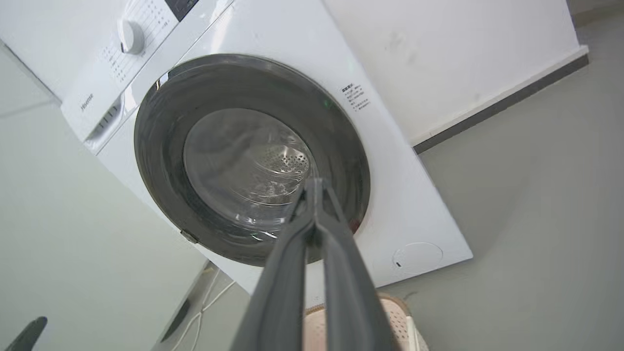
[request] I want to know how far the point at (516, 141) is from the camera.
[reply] Approximately 76.1 centimeters.
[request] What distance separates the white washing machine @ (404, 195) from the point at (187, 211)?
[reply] 49.2 centimeters
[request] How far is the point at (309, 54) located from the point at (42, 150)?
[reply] roughly 129.9 centimeters
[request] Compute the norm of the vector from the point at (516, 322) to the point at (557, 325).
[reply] That's roughly 6.1 centimeters.
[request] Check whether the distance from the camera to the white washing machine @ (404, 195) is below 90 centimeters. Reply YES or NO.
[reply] YES
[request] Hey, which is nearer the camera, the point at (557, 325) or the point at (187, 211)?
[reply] The closer one is the point at (557, 325).
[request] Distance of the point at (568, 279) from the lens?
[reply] The depth is 42.7 centimeters.
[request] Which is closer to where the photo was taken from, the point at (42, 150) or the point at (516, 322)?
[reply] That would be the point at (516, 322).
